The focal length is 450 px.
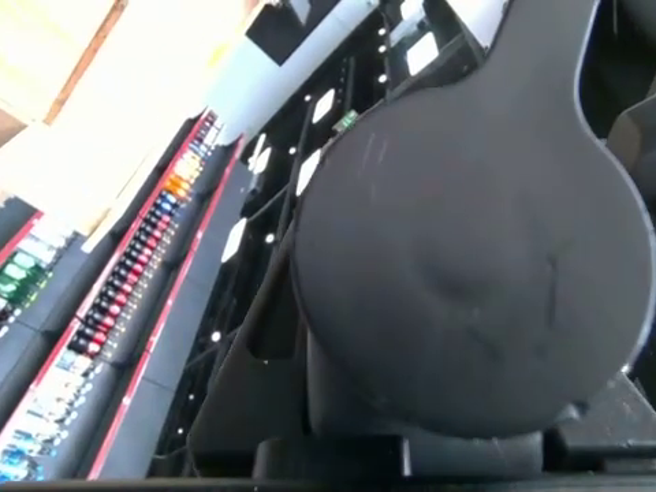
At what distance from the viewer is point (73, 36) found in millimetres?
716

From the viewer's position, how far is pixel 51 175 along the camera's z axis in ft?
2.940

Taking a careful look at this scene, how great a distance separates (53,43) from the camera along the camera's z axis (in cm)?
72.4

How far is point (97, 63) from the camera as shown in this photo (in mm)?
759

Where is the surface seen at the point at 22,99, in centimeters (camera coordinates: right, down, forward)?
(-52.3, -25.3, 78.9)

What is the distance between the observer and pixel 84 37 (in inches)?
28.18

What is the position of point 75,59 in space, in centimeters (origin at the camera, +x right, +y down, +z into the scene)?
(-40.7, -30.3, 73.9)

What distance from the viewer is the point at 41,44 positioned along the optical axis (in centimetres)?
72.7

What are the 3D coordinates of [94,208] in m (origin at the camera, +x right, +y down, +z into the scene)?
(-0.478, -0.077, 0.942)

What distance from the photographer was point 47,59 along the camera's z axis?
2.436 ft

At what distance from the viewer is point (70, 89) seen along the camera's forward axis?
775 mm

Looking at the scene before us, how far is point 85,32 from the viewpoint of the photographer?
71.0 centimetres
